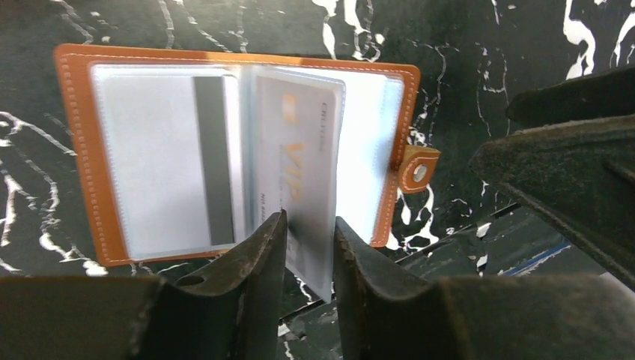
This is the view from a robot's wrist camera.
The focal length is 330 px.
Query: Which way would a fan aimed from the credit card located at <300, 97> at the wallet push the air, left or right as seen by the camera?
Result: Left
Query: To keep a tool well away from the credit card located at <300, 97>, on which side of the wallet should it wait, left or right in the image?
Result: Left
